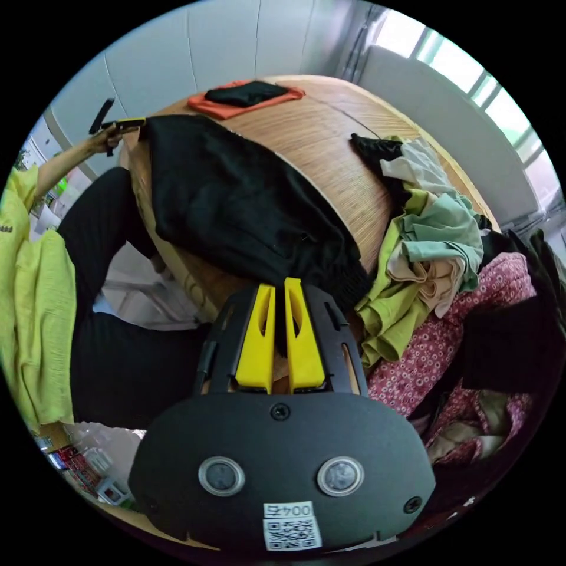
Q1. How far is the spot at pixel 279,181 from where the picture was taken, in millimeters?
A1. roughly 291mm

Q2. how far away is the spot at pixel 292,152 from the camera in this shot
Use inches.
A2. roughly 13.5in

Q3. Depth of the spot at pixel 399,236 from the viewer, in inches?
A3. roughly 12.0in

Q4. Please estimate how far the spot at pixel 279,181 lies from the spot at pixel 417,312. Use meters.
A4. roughly 0.360m

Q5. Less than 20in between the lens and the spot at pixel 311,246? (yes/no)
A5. yes

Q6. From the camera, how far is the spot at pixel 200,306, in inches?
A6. roughly 11.5in

